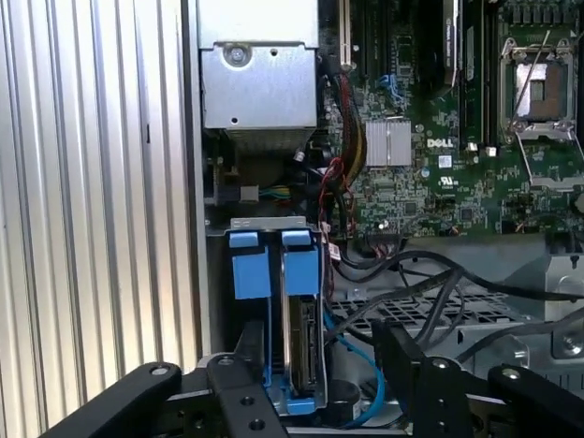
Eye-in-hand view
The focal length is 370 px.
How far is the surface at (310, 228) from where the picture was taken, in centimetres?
22.0
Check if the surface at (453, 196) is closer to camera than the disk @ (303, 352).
nope
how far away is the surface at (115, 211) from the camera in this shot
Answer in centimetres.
36.4
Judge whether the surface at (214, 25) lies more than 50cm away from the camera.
nope
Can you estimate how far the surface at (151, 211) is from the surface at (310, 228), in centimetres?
21.2
